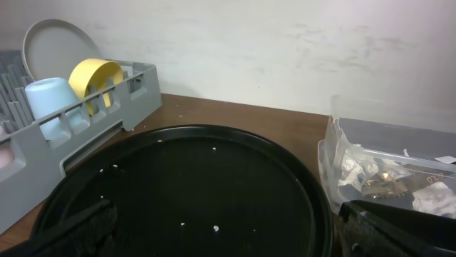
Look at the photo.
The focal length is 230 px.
the round tray near x=216, y=195 left/right of gripper: left
the round tray near x=216, y=195 distance along gripper axis: 18.7 centimetres
